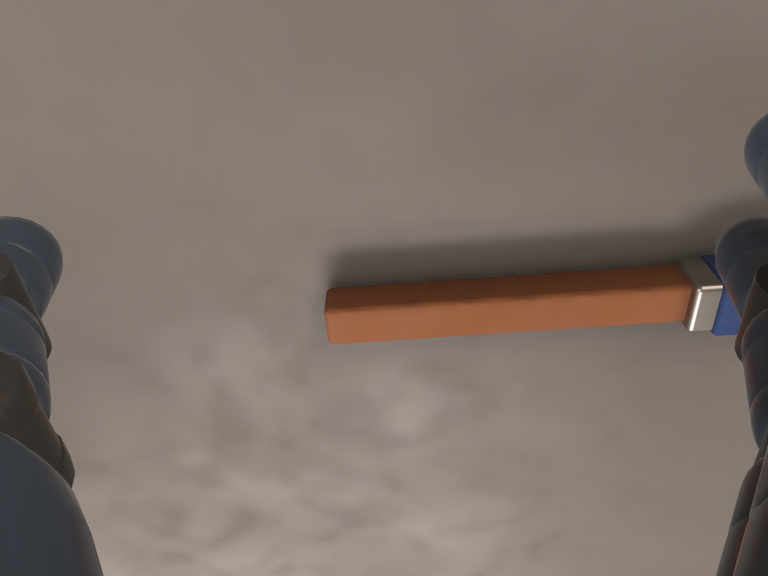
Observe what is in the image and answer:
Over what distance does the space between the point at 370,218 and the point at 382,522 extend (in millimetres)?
171

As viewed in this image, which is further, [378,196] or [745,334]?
[378,196]

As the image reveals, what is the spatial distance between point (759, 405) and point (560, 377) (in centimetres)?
17.4

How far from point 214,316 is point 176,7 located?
111 millimetres

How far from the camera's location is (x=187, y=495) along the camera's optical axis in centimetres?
30.4

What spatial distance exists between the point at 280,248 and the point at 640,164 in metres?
0.13

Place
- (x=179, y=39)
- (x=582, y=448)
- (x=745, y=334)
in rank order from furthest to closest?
(x=582, y=448)
(x=179, y=39)
(x=745, y=334)

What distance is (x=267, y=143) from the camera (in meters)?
0.21

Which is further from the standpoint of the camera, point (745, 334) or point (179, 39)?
point (179, 39)

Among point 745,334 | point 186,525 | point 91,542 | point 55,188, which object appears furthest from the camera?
point 186,525

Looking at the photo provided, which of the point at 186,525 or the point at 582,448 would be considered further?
the point at 186,525

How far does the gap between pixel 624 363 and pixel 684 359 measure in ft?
0.08

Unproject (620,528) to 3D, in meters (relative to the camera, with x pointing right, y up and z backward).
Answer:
(0.120, -0.122, -0.324)

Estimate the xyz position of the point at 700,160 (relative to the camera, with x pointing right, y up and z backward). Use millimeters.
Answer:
(105, 42, -212)

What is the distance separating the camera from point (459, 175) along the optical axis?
0.21 metres

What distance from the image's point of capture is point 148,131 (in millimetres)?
204

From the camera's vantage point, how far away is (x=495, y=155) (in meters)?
0.21

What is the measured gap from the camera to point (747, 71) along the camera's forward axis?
196 millimetres

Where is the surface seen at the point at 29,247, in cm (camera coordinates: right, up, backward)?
(-6.7, 0.8, -12.0)

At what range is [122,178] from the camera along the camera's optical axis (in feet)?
0.70

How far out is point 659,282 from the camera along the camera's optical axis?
8.85 inches

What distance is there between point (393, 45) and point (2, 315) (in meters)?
0.13

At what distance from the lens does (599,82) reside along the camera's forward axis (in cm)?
19.7
